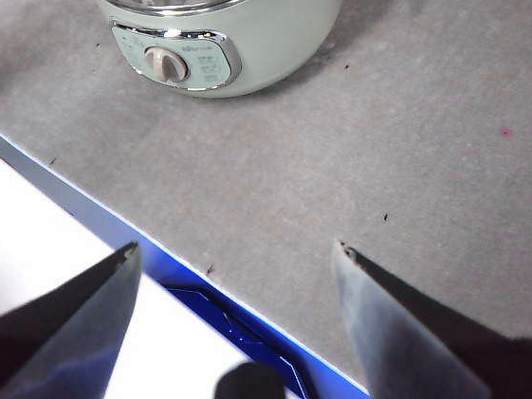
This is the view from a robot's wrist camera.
Which way is the pot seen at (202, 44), left or right of the gripper jaws?
Left.
Estimate how much forward motion is left before the fingertips draw level with the pot.
24.5 centimetres.
Vertically, in the gripper's view, how far is the pot from the jaws' center line?
Up 4.2 centimetres.
